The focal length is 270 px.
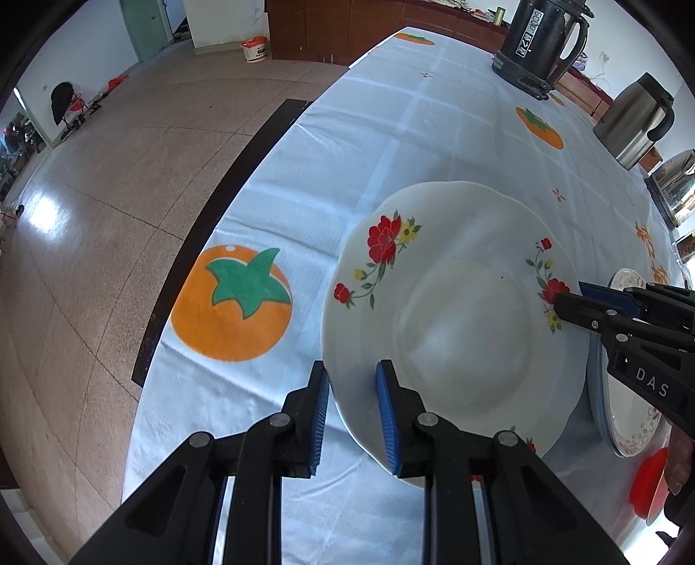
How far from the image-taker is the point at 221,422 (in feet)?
0.453

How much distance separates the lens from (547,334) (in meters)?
0.145

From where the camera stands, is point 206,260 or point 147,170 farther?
point 147,170

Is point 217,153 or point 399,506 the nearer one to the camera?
point 399,506

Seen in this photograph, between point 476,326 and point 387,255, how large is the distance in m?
0.072

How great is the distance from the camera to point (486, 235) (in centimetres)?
15.2

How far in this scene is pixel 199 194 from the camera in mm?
1196

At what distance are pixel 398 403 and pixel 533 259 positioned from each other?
14.0 centimetres

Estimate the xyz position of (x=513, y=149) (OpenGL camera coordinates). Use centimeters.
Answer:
(18.8, 17.3, -22.9)

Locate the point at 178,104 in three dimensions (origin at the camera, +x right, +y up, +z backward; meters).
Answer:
(-1.522, 1.726, -1.504)

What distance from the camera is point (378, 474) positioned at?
13.4 centimetres

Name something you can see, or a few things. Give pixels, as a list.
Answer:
- pink-flowered plate (629, 434)
- black kettle (542, 39)
- steel jug (634, 117)

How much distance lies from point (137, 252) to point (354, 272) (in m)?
1.505

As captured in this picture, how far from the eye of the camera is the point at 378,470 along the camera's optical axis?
0.134 metres

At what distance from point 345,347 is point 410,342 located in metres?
0.044

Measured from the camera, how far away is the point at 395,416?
0.081 metres

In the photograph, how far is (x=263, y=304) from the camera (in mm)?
162
